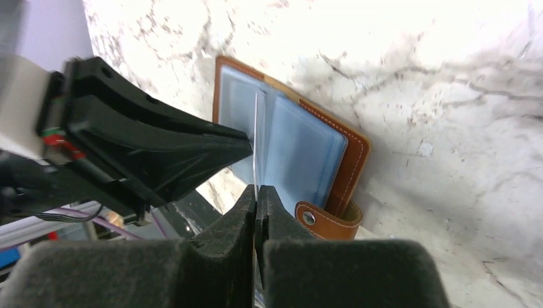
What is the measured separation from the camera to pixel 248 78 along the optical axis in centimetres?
21.8

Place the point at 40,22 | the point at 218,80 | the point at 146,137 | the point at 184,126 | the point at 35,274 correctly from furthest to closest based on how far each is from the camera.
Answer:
the point at 40,22
the point at 218,80
the point at 184,126
the point at 146,137
the point at 35,274

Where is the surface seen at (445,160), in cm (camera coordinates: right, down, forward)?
(8.1, 0.2, 13.0)

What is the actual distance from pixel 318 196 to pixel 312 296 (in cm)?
15.5

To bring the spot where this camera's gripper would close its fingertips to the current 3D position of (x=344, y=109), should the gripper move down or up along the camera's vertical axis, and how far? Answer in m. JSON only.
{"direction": "up", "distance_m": 0.046}

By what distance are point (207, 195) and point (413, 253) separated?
1.073 ft

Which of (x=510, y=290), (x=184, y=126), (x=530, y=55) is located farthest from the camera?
(x=184, y=126)

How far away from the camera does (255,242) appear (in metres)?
0.098

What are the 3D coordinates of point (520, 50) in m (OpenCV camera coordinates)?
(0.091, -0.039, 0.101)

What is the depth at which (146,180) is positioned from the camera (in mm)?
190

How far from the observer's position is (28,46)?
1.818 ft

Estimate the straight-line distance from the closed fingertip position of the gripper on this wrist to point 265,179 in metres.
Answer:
0.080

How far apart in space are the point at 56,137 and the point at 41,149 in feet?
0.036

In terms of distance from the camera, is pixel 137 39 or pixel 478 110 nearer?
pixel 478 110

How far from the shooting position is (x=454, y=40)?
11.5cm

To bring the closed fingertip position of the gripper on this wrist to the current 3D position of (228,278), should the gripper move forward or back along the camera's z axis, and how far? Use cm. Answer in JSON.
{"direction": "back", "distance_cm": 9.9}

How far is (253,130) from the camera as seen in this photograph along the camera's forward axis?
0.225m

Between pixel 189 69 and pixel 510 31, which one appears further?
pixel 189 69

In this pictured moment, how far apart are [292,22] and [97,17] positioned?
0.507 meters

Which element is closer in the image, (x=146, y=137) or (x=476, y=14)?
(x=476, y=14)

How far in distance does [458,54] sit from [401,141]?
46mm

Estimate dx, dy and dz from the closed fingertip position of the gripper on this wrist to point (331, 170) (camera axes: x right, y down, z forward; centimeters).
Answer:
(4.2, -0.9, 2.2)

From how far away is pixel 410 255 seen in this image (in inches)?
1.29

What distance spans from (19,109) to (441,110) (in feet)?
0.661

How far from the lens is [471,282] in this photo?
5.35 inches

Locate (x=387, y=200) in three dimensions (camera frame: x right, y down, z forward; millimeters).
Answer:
(65, 26, 159)

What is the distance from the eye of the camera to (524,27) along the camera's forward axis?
0.099 metres
